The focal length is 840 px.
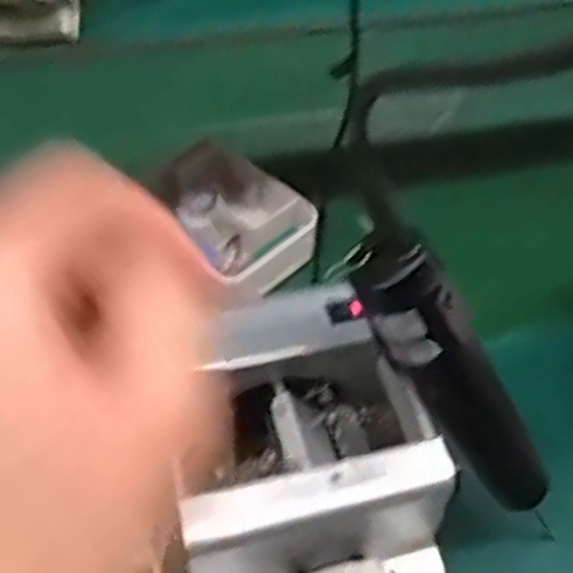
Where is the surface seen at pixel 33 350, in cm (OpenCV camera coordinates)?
(-5.6, 1.4, 19.0)

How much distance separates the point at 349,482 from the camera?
0.371m

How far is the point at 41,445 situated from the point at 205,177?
18.75 inches

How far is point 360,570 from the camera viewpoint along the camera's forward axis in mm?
387

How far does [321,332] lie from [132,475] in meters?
0.231

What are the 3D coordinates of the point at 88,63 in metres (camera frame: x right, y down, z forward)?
(-0.166, -0.188, 0.713)

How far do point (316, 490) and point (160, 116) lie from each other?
1.459ft

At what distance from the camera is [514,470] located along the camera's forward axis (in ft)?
1.431

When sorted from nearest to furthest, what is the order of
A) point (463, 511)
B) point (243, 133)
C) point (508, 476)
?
point (508, 476), point (463, 511), point (243, 133)

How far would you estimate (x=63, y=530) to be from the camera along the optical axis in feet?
0.604

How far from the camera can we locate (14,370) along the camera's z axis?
7.38 inches

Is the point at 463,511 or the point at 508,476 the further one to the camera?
the point at 463,511

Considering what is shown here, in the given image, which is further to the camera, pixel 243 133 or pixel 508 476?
pixel 243 133

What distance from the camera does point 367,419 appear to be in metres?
0.474

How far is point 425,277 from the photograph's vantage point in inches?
13.17

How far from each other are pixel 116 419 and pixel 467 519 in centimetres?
35.9

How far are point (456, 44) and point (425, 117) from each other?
89mm

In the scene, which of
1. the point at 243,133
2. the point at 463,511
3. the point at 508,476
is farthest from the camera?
the point at 243,133

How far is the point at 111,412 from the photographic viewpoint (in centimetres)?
19.5

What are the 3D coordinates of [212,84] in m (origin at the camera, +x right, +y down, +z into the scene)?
(-0.062, -0.174, 0.723)

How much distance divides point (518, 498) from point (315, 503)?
5.38 inches

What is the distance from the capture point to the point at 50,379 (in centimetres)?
19.0
